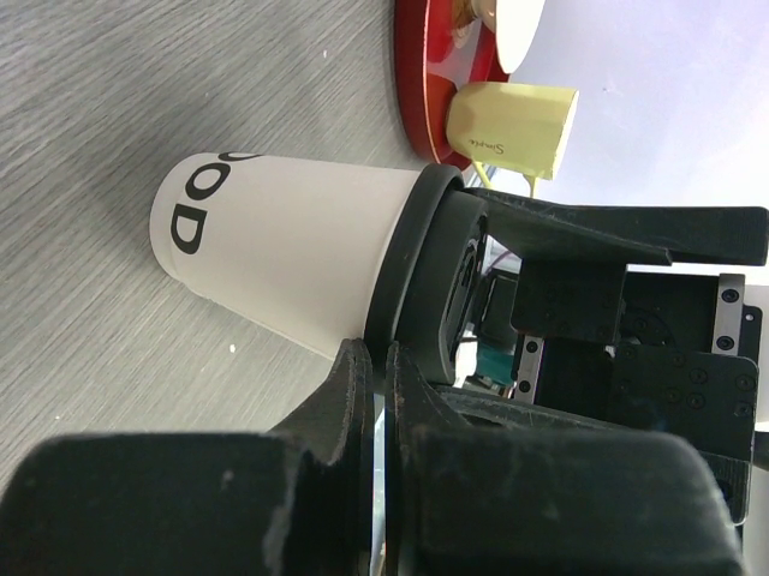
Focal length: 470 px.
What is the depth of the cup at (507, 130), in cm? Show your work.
Actual size ≈ 7.3 cm
Edge pixels: (500, 166), (517, 85)
Size in the image = √((517 − 500)² + (166 − 85)²) = 83 px
Distance from the camera = focal length × actual size ÷ size in the image = 470 × 7.3 ÷ 83 = 41.3 cm
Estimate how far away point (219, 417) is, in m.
0.272
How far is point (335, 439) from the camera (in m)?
0.073
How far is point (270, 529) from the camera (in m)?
0.030
